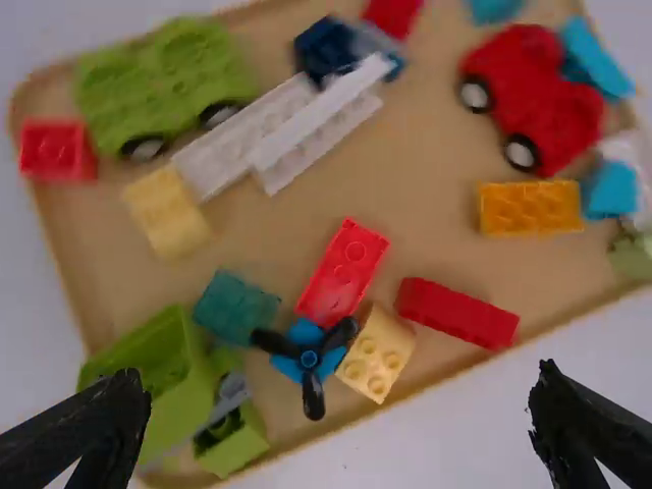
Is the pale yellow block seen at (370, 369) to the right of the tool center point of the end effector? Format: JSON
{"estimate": true}
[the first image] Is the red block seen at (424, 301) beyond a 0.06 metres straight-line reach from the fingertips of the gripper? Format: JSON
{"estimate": true}
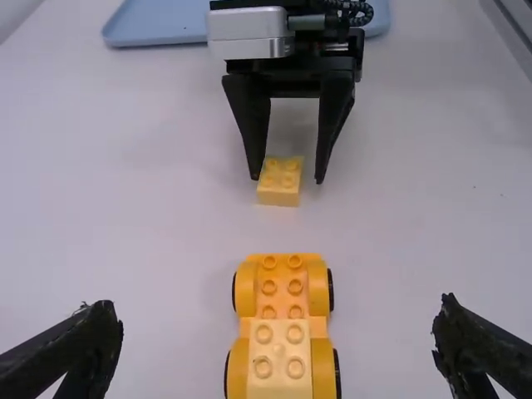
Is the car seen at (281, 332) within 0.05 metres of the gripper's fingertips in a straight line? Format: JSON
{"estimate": false}
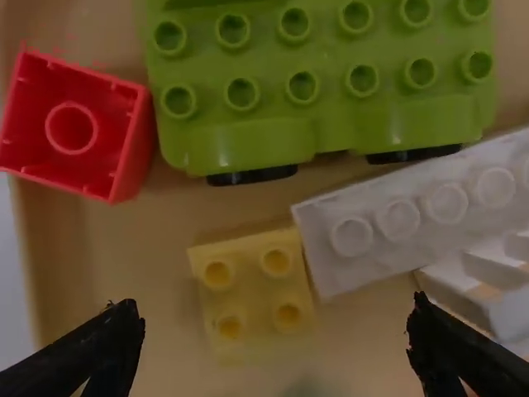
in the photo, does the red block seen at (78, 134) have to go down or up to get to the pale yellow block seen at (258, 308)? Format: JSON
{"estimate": "down"}
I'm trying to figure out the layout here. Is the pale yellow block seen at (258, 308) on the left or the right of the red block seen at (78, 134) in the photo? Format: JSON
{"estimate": "right"}
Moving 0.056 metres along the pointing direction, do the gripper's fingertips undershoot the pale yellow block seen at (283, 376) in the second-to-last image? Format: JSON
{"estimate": false}
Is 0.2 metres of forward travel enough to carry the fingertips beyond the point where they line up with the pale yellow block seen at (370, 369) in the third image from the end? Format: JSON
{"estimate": true}
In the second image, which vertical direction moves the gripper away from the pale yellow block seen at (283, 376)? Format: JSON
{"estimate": "up"}
